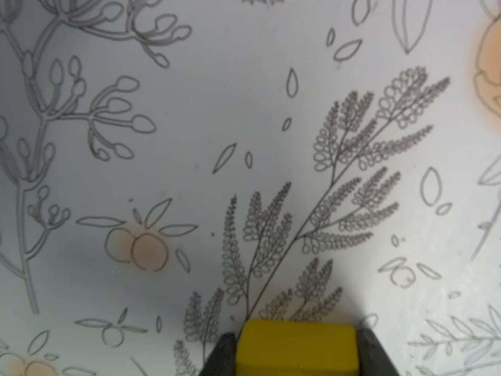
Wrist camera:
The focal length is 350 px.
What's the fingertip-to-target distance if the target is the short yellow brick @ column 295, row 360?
13 mm
